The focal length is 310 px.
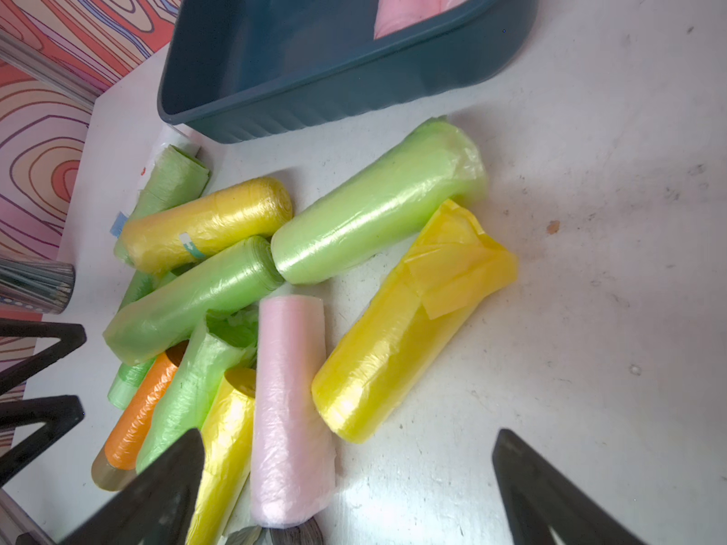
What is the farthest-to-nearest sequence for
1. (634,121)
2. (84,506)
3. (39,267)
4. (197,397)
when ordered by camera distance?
1. (39,267)
2. (84,506)
3. (197,397)
4. (634,121)

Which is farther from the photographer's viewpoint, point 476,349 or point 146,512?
point 476,349

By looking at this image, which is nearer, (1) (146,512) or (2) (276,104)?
(1) (146,512)

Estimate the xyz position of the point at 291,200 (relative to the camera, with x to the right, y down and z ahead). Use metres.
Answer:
(-0.071, -0.065, 0.292)

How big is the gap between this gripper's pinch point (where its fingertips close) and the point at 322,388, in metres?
0.102

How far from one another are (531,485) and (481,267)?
0.102m

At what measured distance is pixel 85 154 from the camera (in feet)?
1.962

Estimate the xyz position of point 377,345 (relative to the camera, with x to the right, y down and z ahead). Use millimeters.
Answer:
(8, 40, 178)

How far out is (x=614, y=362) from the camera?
161mm

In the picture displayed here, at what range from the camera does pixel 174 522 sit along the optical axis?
0.256ft

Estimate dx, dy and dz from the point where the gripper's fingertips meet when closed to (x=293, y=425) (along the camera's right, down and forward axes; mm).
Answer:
(-42, 43, 104)

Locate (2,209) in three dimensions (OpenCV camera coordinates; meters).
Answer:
(-0.678, -0.110, 0.536)

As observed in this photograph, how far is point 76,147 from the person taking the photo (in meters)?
0.635

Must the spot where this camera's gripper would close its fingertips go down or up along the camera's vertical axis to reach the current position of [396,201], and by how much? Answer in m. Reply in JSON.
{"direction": "up", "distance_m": 0.093}

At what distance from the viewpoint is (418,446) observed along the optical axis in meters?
0.196

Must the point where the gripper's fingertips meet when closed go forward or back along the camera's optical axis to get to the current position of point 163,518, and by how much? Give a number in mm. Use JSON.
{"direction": "back", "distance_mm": 22}

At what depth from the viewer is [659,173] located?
0.550ft

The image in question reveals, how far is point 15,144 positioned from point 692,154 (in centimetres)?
94.5

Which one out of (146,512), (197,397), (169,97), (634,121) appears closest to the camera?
(146,512)

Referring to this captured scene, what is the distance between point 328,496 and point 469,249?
0.169 metres

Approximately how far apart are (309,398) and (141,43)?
702 mm

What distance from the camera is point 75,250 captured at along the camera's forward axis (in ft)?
1.716

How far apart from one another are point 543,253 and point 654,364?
0.069 m

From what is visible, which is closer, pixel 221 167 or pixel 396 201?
pixel 396 201

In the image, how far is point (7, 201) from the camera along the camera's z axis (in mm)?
542

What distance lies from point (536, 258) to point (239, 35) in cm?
42.7

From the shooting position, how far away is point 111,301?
0.422 meters
